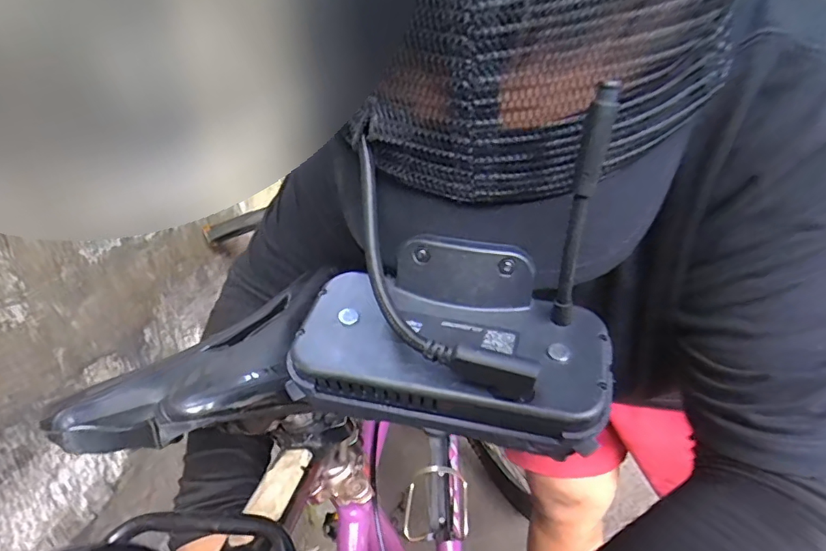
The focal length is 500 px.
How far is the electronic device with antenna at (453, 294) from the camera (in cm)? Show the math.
Edge pixels: (590, 106), (590, 451)
Physical span ≈ 11.3 cm
Span in the image = 451 - 106 = 345 px
Distance from the camera = focal length * physical span / span in the image = 500 * 11.3 / 345 = 16.4 cm
